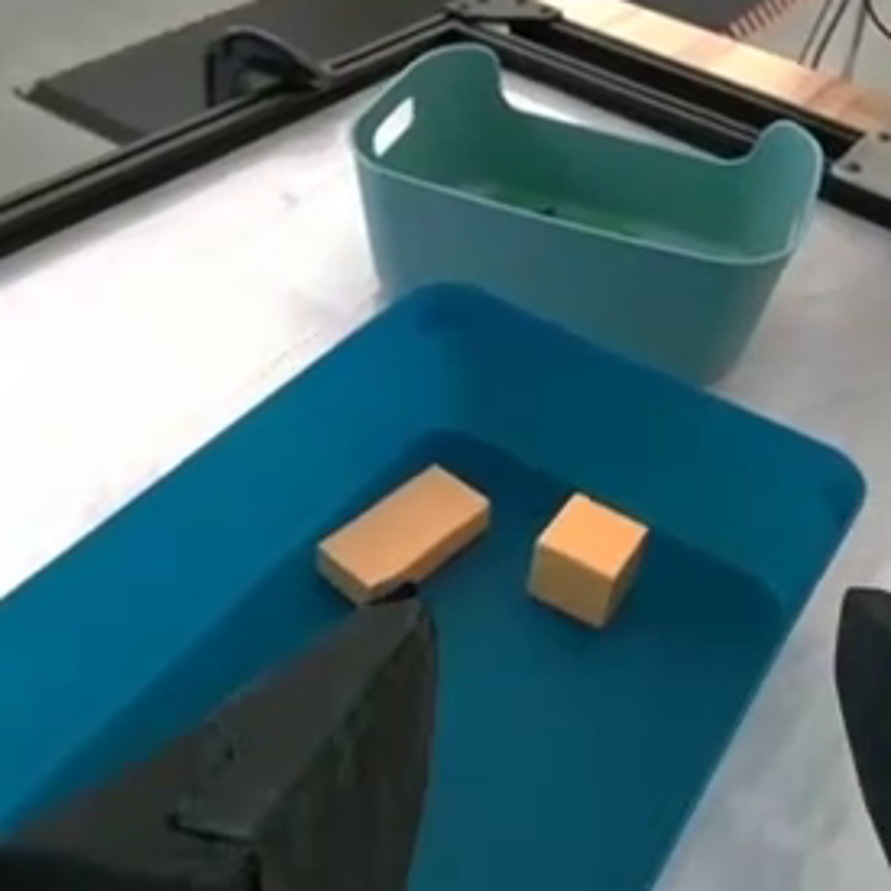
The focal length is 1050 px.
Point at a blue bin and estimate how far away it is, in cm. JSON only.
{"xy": [707, 215], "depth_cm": 55.9}
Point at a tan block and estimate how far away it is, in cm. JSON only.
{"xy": [426, 520], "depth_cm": 38.8}
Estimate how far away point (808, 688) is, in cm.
37.5
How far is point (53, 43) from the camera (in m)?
2.505
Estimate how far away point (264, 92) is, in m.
0.627
